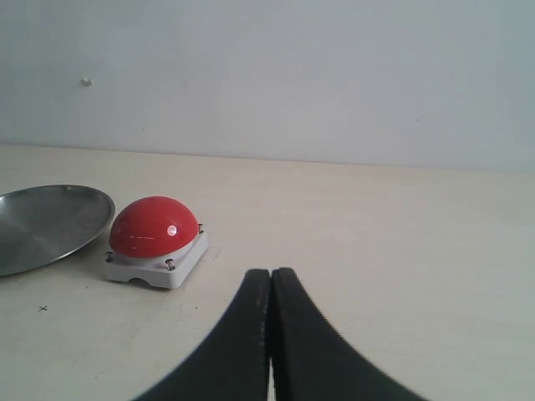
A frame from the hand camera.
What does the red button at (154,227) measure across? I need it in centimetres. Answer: Around 10.2 centimeters, I'd say.
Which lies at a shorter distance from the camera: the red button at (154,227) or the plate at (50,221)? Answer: The red button sits closer.
